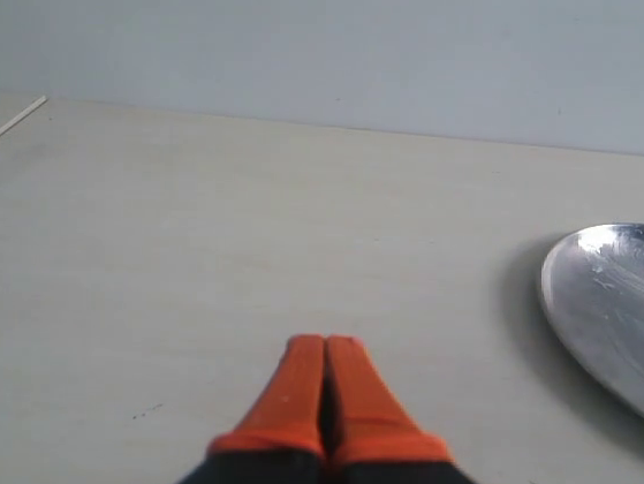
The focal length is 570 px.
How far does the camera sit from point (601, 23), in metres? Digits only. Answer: 0.58
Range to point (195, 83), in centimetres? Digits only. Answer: 64
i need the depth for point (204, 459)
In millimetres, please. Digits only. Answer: 294
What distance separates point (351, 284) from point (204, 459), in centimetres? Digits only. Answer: 17
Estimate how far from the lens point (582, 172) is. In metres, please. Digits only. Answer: 0.61
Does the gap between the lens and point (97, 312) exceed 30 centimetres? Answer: Yes
